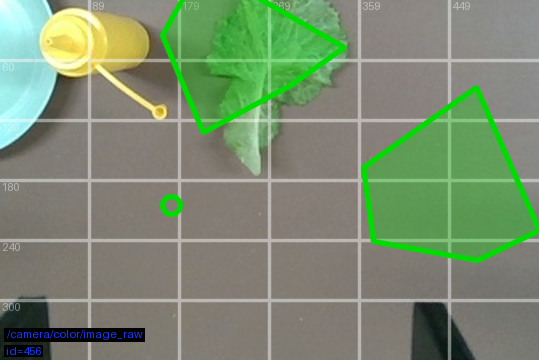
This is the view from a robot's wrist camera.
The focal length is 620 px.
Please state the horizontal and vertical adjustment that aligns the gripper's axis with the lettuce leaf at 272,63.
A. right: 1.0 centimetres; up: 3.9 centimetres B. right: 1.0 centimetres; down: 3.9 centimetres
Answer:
A
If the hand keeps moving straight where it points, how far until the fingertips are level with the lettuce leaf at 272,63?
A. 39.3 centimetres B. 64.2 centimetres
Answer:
A
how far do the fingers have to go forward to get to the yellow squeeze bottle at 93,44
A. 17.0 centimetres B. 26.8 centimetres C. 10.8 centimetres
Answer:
B
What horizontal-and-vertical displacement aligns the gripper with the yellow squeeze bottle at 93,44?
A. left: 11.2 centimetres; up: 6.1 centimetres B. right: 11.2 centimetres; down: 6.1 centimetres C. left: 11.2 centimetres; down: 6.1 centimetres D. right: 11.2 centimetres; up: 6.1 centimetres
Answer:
A
